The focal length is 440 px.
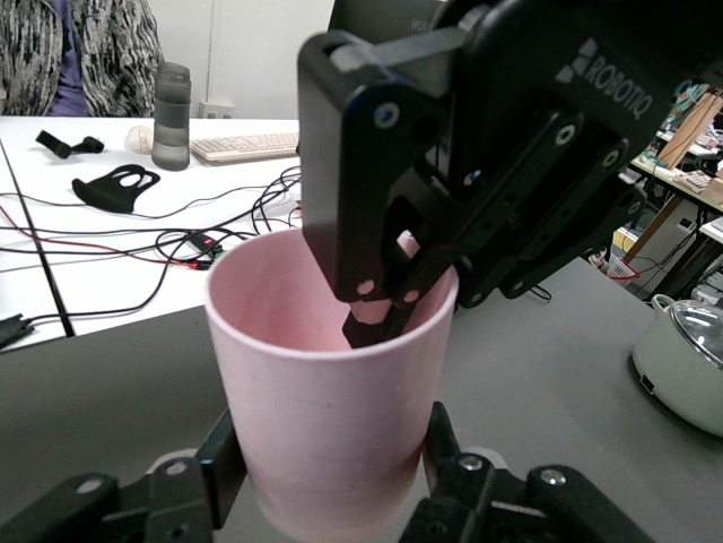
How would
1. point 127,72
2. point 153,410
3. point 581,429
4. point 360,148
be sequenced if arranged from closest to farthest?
point 360,148
point 153,410
point 581,429
point 127,72

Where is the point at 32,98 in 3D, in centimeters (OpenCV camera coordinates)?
(-99.8, -53.2, 130.2)

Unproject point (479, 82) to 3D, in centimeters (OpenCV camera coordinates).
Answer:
(2.4, -4.0, 9.0)

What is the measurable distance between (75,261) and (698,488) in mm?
1050

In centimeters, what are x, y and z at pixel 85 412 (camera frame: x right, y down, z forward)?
(-32.8, 15.9, 50.8)

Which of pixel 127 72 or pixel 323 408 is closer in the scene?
pixel 323 408

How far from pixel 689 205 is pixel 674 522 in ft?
7.546

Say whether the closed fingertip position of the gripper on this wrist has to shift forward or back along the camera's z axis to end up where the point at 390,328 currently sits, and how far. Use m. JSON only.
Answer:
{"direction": "back", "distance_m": 0.029}

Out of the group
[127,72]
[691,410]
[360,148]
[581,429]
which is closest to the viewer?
[360,148]

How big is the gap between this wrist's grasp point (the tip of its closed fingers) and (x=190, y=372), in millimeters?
486

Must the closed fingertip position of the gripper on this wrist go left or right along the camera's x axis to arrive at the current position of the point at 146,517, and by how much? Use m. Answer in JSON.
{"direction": "left", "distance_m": 0.036}

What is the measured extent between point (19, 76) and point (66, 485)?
162.0 centimetres

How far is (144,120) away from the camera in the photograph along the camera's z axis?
3.655 ft

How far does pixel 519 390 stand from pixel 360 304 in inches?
27.26

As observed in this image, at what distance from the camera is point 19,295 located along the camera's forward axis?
61.2 centimetres

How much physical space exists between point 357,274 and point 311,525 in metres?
0.076

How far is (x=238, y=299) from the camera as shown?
0.134 meters

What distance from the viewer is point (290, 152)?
1.195 m

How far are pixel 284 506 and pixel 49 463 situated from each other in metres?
0.474

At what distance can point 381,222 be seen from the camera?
0.098 m

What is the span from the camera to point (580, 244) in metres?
0.146

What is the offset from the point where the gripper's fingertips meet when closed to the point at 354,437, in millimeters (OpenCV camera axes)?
(8, -24, -61)

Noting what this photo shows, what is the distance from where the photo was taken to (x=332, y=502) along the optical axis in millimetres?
119

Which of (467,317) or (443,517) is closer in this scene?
(443,517)

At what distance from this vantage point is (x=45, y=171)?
84.3 centimetres

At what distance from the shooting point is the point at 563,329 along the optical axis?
92.2 cm

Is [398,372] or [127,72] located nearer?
[398,372]
